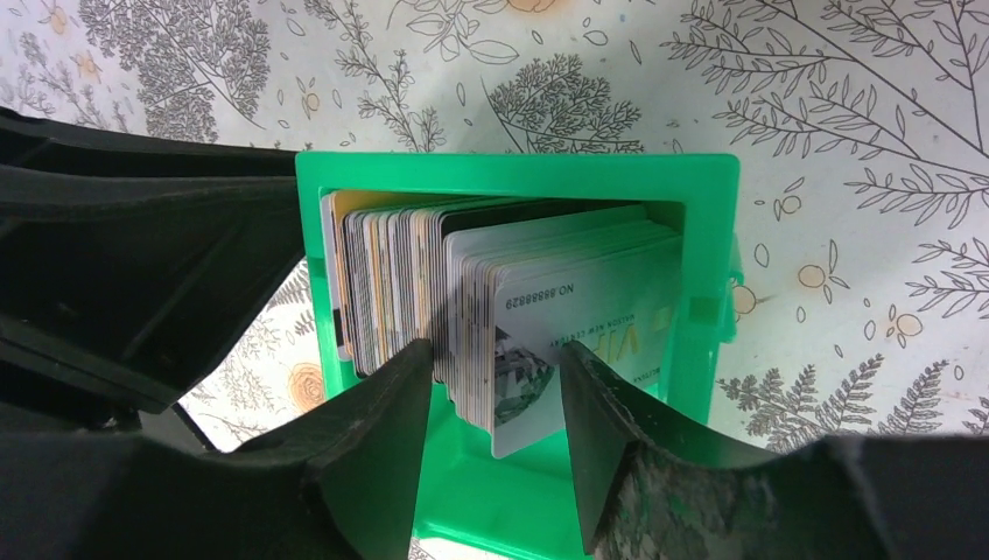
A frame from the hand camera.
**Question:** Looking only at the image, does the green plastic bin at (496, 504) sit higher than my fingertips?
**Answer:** no

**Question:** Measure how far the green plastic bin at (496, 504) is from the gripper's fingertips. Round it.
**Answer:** 0.11 metres

